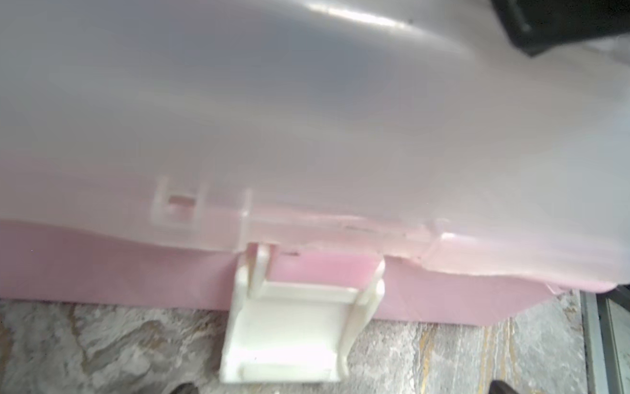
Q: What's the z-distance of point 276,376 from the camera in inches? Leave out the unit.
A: 4.7
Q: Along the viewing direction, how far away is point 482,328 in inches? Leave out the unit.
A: 6.5
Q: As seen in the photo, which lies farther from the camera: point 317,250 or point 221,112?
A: point 317,250
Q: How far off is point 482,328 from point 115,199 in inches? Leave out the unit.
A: 6.8
